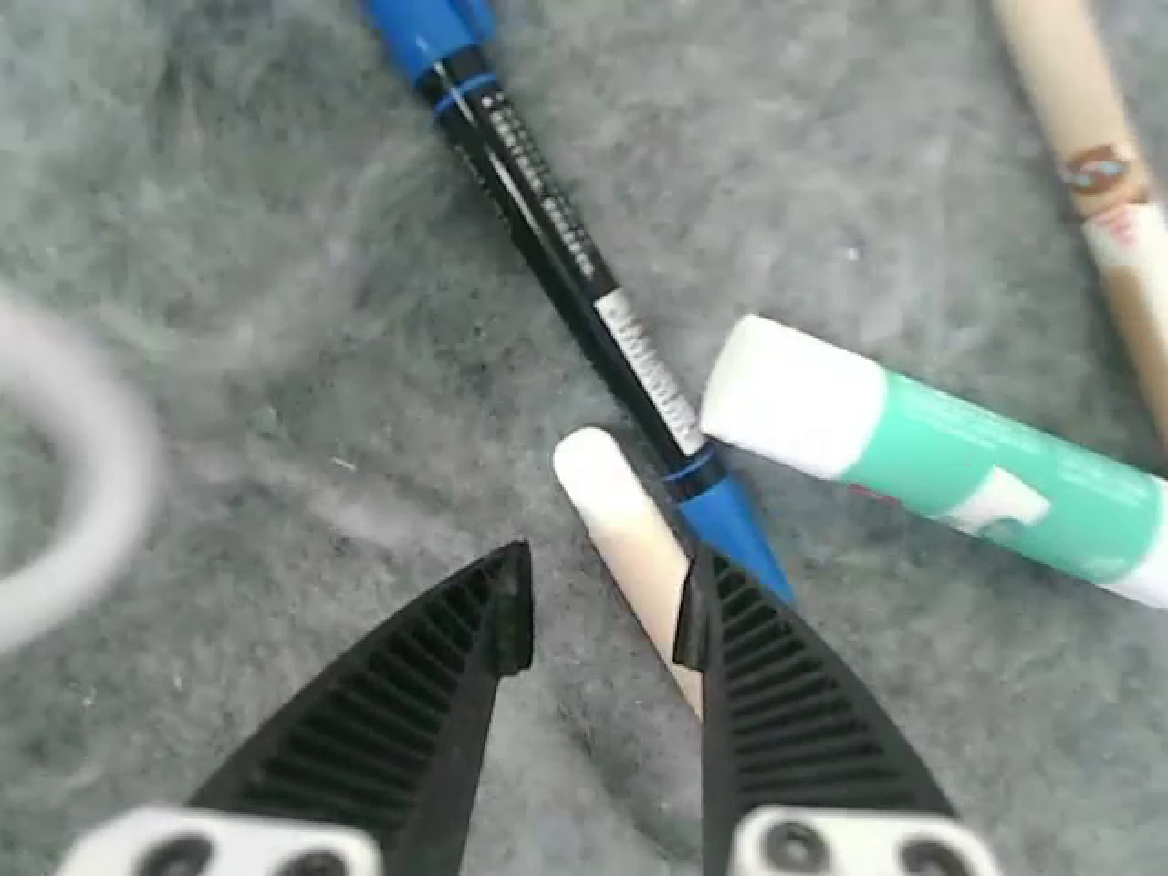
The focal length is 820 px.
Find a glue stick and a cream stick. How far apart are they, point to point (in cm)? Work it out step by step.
Glue stick: at (931, 455), depth ≈ 12.4 cm
Cream stick: at (614, 502), depth ≈ 13.6 cm
Gap across the image ≈ 4.8 cm
Depth gap = 13.6 − 12.4 = 1.2 cm
Straight-line distance = √(gap across the image² + depth gap²) = √(4.8² + 1.2²) = 4.9 cm
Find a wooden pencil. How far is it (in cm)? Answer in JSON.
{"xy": [1094, 166], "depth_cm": 12.8}
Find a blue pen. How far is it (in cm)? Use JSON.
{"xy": [566, 236], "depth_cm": 12.8}
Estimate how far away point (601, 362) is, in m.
0.133
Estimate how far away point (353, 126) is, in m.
0.132
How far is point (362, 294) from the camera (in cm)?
13.5
